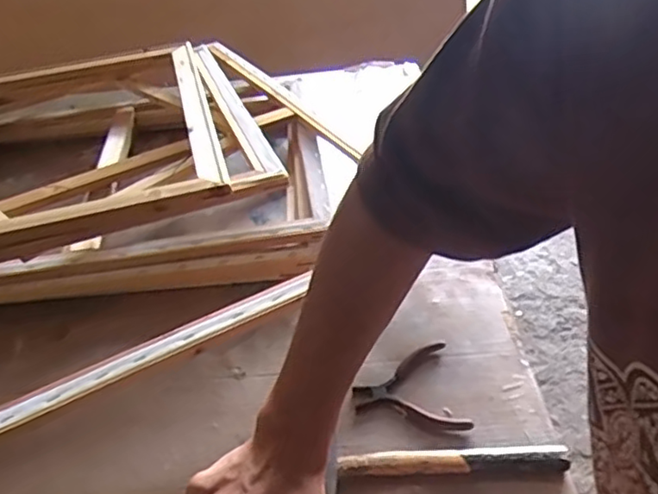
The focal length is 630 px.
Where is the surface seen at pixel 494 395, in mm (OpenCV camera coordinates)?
(157, 140, 593)

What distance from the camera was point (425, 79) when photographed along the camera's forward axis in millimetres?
366

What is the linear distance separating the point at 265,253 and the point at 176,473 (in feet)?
0.889

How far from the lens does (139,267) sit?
72.6 centimetres

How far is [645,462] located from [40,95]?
1064mm

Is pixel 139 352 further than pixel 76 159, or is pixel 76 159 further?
pixel 76 159

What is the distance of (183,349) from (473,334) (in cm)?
29.4

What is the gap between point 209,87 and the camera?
0.986 m

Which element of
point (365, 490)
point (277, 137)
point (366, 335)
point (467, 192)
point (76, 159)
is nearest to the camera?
point (467, 192)

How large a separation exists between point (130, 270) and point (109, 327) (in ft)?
0.228

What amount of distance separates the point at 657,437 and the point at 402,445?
0.280m

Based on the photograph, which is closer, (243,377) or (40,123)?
(243,377)

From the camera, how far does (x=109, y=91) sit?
1143 millimetres

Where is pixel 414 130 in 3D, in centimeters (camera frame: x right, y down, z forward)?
(5.1, -7.0, 37.5)

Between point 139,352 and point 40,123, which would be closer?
point 139,352

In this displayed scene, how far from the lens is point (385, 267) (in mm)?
441

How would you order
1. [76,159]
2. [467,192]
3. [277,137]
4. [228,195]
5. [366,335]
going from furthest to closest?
[76,159]
[277,137]
[228,195]
[366,335]
[467,192]

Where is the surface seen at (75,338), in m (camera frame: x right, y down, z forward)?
(-0.288, 0.104, 0.710)

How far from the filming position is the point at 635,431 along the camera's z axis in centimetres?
32.8

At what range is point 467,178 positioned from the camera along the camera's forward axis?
1.214 ft

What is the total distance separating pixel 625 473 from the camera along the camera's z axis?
1.128 feet

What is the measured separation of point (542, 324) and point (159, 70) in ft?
4.029

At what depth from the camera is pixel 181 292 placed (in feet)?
2.434
